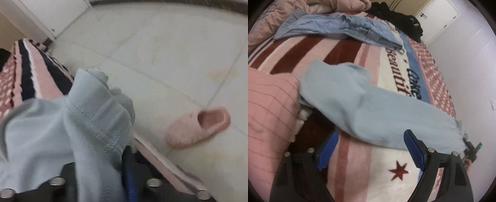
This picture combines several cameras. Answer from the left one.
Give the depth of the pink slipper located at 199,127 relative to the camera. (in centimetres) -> 56
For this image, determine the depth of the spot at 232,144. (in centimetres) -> 50
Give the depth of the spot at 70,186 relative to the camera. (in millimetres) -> 73
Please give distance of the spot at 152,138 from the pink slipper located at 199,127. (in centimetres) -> 21
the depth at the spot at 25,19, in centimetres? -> 195
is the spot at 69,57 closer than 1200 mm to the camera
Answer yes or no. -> no
